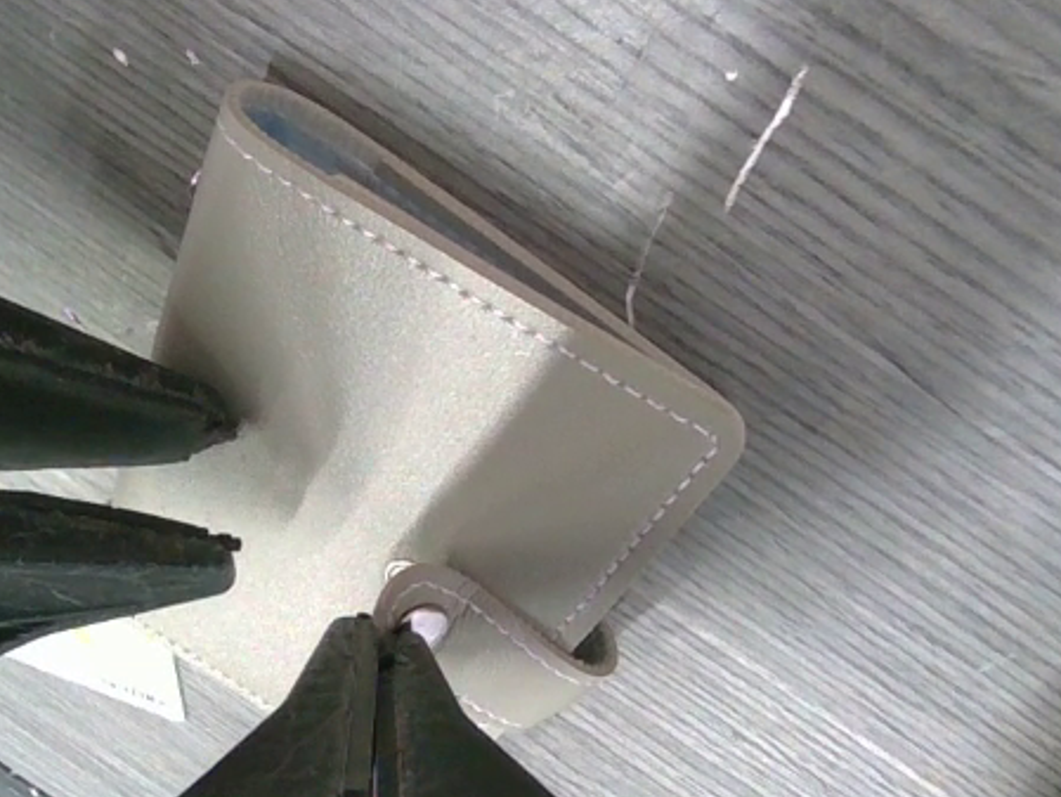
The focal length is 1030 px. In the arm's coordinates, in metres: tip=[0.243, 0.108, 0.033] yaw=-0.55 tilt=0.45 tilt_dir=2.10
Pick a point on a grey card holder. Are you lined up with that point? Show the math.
Grey card holder: at (471, 464)
Going straight down, the gripper lands at: (446, 536)
Offset right in the image ≈ 0.011 m
Offset up in the image ≈ 0.030 m
Image right, in the arm's axes = (cos(yaw), sin(yaw)) = (cos(-0.55), sin(-0.55)) = (0.853, -0.523)
Image up, in the arm's axes = (-sin(yaw), cos(yaw)) = (0.523, 0.853)
Move = offset right × image right + offset up × image up = 0.011 × (0.853, -0.523) + 0.030 × (0.523, 0.853) = (0.025, 0.020) m
Goal = tip + move = (0.243, 0.108) + (0.025, 0.020) = (0.268, 0.128) m
Length of the move = √(0.025² + 0.020²) = 0.032 m
Lined up (within 0.02 m)? 0.032 ≥ 0.02, so no
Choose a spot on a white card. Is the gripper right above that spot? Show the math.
White card: at (107, 653)
Going straight down, the gripper lands at: (446, 536)
Offset right in the image ≈ -0.083 m
Offset up in the image ≈ -0.064 m
Image right, in the arm's axes = (cos(yaw), sin(yaw)) = (cos(-0.55), sin(-0.55)) = (0.853, -0.523)
Image up, in the arm's axes = (-sin(yaw), cos(yaw)) = (0.523, 0.853)
Move = offset right × image right + offset up × image up = -0.083 × (0.853, -0.523) + (-0.064) × (0.523, 0.853) = (-0.104, -0.011) m
Goal = tip + move = (0.243, 0.108) + (-0.104, -0.011) = (0.139, 0.097) m
Length of the move = √((-0.104)² + (-0.011)²) = 0.105 m
Lined up (within 0.02 m)? 0.105 ≥ 0.02, so no
